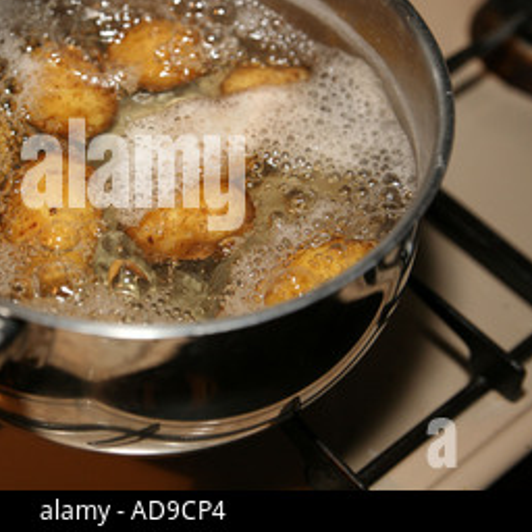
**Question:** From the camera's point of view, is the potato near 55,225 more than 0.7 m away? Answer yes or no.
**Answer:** no

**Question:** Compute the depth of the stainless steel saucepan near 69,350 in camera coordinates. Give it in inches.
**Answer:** 17 in

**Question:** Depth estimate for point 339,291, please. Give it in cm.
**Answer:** 45 cm

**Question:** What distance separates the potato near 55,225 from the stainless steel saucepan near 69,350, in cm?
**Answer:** 9 cm

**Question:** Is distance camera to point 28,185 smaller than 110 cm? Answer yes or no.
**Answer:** yes

